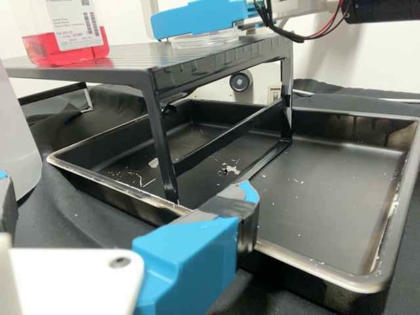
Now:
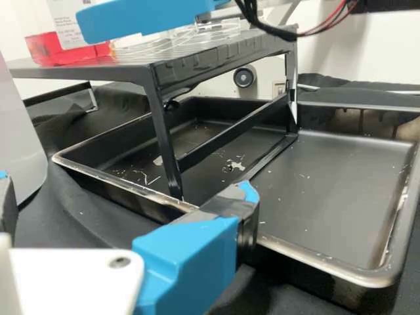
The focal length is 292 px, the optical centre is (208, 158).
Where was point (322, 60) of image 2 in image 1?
[316, 66]
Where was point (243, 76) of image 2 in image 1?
[239, 80]
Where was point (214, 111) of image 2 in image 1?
[210, 115]
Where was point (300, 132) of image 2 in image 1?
[294, 138]
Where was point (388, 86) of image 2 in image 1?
[381, 93]
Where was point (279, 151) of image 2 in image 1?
[273, 155]
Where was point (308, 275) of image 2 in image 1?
[300, 280]
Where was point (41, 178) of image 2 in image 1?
[35, 178]
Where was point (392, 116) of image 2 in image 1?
[384, 123]
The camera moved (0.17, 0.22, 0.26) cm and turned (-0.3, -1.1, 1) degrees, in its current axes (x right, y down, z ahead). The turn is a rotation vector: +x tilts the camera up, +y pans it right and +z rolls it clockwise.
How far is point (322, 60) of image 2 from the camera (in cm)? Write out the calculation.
In image 1: (316, 66)
Lens distortion: small
With the camera's turn undone = (316, 66) rotated by (0.3, 1.1, -1) degrees = (321, 62)
Shift in y = 62 - 60 = 2 px, too small to triangulate
Depth by eye ≈ 64.3 cm
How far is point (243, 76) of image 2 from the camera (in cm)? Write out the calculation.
In image 1: (239, 80)
Lens distortion: small
With the camera's turn undone = (239, 80) rotated by (0.3, 1.1, -1) degrees = (243, 78)
Shift in y = 78 - 76 = 2 px, too small to triangulate
Depth by eye ≈ 53.1 cm
